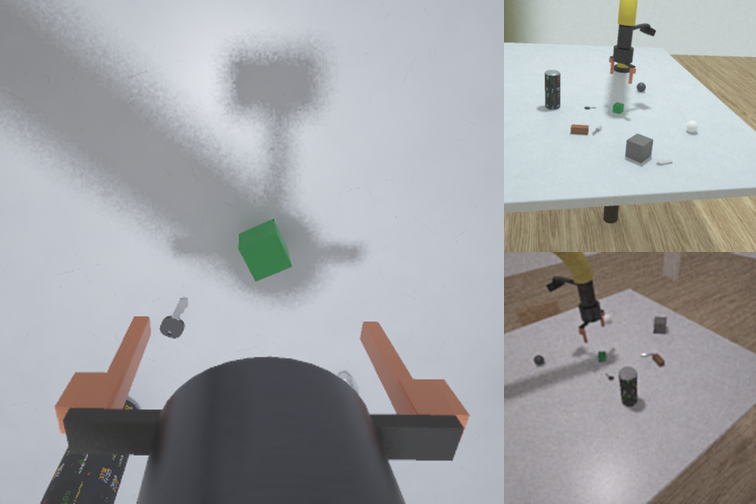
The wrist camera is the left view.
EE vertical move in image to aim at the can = down
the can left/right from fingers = left 5 inches
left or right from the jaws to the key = left
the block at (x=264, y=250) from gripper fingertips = 4 inches
